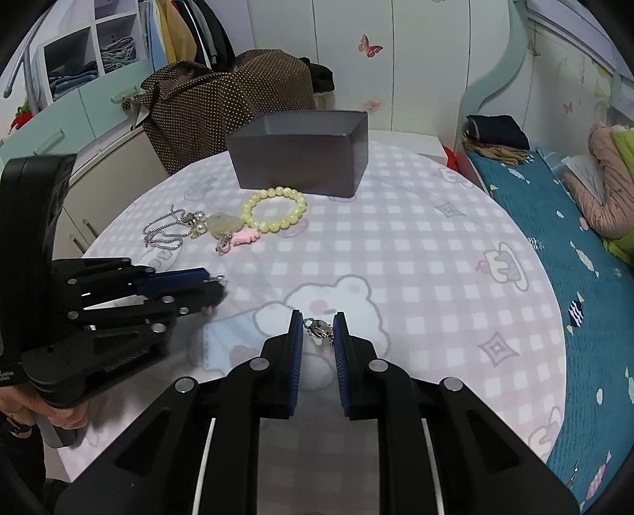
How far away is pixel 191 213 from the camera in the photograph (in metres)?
0.26

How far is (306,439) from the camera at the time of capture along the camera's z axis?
0.10 m

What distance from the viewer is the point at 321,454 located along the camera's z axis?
3.86 inches

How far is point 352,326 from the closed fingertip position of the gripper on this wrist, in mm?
31

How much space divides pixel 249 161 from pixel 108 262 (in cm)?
17.9

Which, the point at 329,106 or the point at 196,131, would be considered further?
the point at 329,106

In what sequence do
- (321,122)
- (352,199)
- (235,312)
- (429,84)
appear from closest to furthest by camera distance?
1. (235,312)
2. (352,199)
3. (321,122)
4. (429,84)

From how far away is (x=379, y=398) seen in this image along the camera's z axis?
0.06 m

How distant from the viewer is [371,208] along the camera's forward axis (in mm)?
228

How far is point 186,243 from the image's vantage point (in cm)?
22.7

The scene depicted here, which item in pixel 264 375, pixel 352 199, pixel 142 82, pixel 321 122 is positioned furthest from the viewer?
pixel 142 82

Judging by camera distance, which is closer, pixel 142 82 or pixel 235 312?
pixel 235 312

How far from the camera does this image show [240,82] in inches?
21.38

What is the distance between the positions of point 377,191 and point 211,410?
0.792ft

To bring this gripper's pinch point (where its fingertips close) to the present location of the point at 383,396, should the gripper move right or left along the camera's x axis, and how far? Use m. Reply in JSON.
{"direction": "right", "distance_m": 0.018}

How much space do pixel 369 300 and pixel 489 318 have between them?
0.293 ft

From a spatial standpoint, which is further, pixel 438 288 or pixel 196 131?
pixel 196 131

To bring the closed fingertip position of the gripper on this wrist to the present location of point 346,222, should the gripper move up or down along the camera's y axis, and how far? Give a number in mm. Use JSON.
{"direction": "up", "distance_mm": 68}

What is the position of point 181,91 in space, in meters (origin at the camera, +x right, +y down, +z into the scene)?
(-0.445, -0.547, 0.571)

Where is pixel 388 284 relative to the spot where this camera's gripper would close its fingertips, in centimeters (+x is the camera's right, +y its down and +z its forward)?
(5.0, -1.7, 3.9)

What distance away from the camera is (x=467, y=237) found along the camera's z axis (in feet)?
0.62

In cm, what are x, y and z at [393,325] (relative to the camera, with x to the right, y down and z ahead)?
(4.9, 4.3, 14.7)

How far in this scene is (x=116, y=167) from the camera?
59.7 centimetres

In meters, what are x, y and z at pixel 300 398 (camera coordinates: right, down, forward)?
(-0.009, 0.080, 0.122)

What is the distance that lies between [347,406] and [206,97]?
80.5 cm

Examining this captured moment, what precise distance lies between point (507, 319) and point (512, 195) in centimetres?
84.7

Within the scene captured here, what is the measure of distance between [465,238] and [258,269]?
182 millimetres
